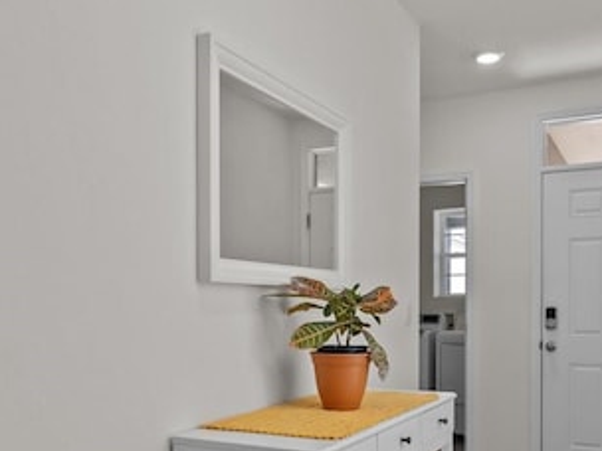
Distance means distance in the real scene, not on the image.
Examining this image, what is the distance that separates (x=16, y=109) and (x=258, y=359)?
1035mm

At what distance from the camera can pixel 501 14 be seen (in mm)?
3515

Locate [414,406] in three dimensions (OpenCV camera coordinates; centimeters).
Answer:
(37, 59, 224)

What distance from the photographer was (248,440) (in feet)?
5.56

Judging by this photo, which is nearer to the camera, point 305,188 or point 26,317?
point 26,317

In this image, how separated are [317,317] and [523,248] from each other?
238 cm

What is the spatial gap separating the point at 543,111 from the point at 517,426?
1.97m

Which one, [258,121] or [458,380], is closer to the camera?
[258,121]

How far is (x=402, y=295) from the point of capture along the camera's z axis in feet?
10.7

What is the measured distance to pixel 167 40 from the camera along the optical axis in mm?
1841

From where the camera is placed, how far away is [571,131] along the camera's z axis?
4506 millimetres

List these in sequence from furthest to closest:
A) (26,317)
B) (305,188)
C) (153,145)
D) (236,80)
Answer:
(305,188), (236,80), (153,145), (26,317)

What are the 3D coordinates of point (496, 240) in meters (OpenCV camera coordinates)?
(1.25, 0.10, 4.51)

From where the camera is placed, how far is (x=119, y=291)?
1615mm

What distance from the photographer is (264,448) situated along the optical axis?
163 centimetres

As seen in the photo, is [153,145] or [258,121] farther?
[258,121]

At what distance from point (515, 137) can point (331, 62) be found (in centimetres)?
217

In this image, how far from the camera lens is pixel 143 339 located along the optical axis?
168cm

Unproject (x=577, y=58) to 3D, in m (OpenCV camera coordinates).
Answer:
(1.55, -0.93, 4.04)

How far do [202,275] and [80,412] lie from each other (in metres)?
0.52

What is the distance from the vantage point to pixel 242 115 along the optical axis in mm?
2119

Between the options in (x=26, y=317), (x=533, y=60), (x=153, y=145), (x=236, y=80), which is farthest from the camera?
(x=533, y=60)

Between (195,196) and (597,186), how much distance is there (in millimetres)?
3115
